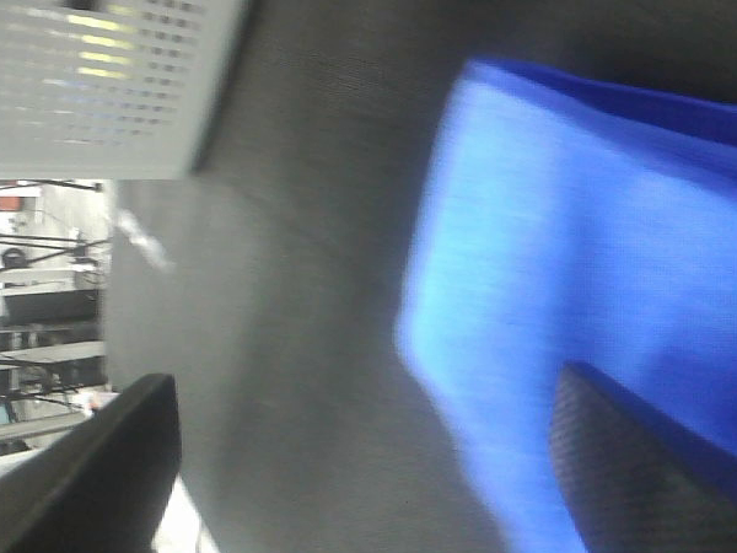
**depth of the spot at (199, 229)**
418 mm

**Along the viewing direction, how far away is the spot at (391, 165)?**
264 mm

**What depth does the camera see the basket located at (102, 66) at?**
333 mm

